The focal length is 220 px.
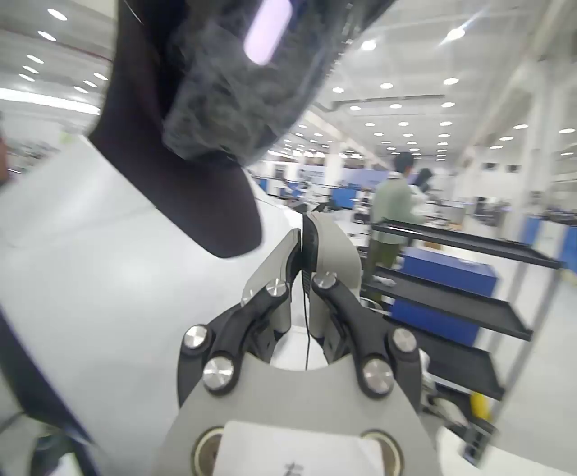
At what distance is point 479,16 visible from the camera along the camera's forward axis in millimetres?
2631

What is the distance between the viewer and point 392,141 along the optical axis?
20.233 ft

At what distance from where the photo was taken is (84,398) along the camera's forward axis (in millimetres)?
111

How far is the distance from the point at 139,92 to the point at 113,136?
0.135ft

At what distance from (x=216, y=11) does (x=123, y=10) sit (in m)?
0.08

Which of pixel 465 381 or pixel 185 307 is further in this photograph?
pixel 465 381

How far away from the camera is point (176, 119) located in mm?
135

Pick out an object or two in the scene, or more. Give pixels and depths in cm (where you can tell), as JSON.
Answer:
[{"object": "white label", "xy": [293, 448], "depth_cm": 4.5}, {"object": "thin black zip tie", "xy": [306, 324]}]

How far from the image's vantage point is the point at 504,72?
11.225ft

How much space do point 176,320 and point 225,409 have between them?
0.11 metres

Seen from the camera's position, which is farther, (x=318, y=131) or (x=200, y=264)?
(x=318, y=131)

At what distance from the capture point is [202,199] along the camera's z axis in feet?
0.59

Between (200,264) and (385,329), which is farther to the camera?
(200,264)

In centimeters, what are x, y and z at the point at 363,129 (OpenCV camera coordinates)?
(199.2, -290.5, 624.5)

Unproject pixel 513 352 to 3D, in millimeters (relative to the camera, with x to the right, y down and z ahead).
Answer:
(2156, 1232, 1983)

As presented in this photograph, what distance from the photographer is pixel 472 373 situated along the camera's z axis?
45.03 inches

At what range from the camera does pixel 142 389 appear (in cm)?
12.8

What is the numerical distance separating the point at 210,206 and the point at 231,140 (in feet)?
0.20
